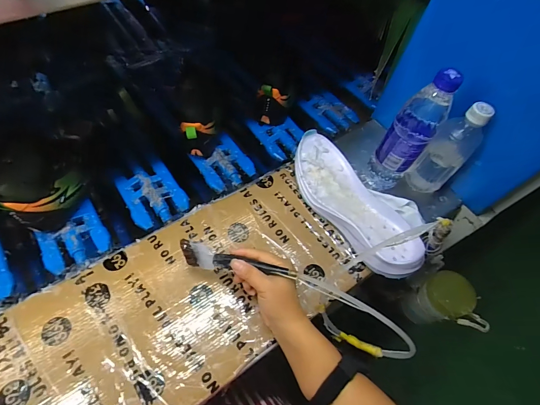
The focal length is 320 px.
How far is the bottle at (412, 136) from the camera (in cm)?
48.9
